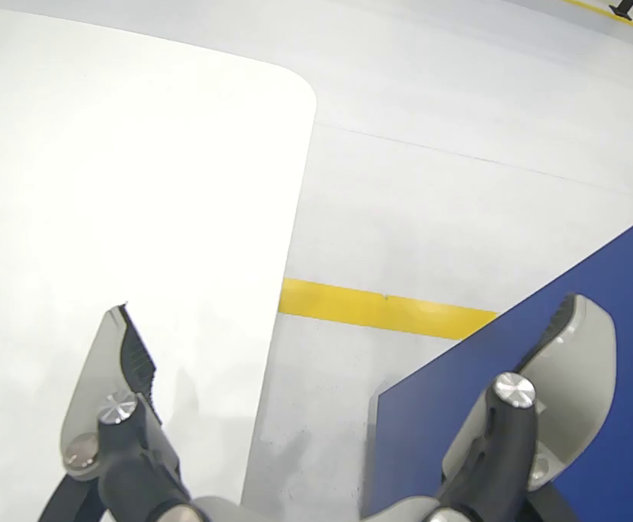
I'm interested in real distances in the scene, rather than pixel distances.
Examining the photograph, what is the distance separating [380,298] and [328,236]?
0.717 ft

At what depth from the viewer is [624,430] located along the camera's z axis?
190mm

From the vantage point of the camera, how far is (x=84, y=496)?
0.075m

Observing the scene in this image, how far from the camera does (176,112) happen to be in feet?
1.034

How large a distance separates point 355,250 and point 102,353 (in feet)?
2.991

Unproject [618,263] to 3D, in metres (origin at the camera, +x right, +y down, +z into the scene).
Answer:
(0.212, 0.001, 0.239)

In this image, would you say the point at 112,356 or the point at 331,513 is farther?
the point at 331,513

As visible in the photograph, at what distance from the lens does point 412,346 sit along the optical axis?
890 millimetres

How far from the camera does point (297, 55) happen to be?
1.383 m

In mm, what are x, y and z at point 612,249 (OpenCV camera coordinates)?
(216, -9, 250)

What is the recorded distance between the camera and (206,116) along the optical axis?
0.318m

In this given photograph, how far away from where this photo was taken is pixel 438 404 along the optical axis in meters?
0.492

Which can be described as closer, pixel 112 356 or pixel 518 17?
pixel 112 356

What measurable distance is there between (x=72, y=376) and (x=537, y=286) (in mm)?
1131

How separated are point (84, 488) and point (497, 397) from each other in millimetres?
94

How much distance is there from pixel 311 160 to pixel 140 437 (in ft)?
3.635

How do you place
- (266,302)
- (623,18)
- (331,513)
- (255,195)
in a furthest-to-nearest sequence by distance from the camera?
(623,18) > (331,513) > (255,195) > (266,302)

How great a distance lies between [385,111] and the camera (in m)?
1.294

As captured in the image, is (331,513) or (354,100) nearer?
(331,513)

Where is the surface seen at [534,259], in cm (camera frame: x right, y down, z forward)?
(66.0, -0.5, 106.6)

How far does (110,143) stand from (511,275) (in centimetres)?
104.1

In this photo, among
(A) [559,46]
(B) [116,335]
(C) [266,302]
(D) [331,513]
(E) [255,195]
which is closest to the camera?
(B) [116,335]

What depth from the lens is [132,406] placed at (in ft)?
0.261
